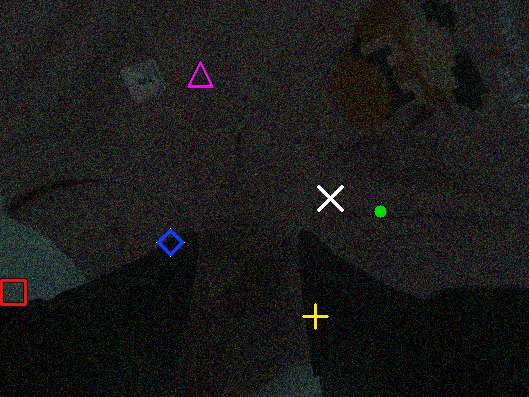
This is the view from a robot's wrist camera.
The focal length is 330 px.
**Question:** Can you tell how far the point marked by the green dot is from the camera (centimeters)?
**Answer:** Roughly 19.5 cm.

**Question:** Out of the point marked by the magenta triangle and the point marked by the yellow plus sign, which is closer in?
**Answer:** The point marked by the yellow plus sign.

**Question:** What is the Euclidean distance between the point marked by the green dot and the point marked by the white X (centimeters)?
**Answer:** Roughly 3.1 cm.

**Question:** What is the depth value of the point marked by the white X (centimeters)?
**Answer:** Roughly 19.3 cm.

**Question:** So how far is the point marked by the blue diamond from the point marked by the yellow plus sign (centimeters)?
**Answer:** Roughly 6.0 cm.

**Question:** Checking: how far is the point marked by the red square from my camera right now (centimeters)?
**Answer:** Roughly 16.5 cm.

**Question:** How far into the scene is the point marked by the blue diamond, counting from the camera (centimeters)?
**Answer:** Roughly 12.4 cm.

